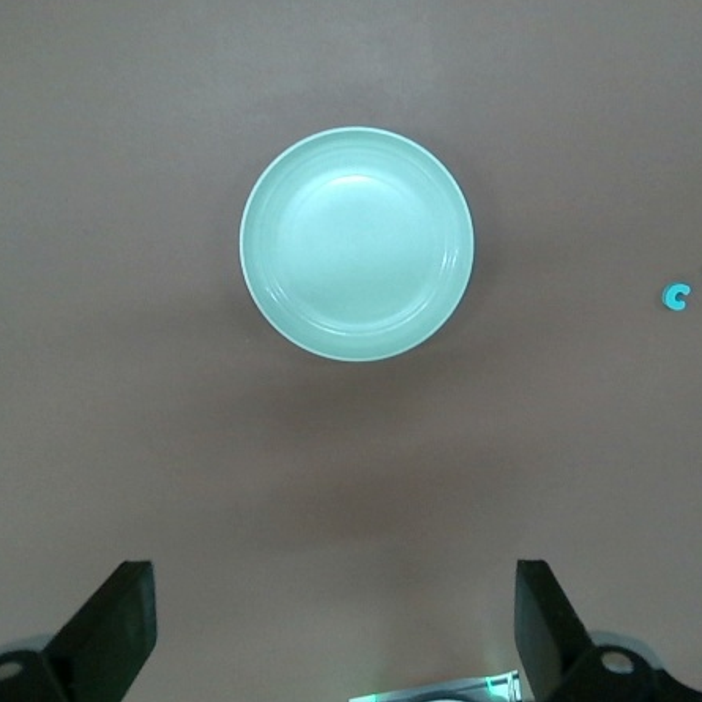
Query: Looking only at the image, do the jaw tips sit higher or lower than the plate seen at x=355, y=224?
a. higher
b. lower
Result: b.
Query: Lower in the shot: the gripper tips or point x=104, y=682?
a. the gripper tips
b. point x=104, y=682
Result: b.
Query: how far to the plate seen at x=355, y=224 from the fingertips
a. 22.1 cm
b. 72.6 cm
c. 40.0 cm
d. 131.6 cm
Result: c.
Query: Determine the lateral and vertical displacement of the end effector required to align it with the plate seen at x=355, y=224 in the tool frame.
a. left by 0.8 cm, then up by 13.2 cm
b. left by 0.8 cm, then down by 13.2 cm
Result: a.
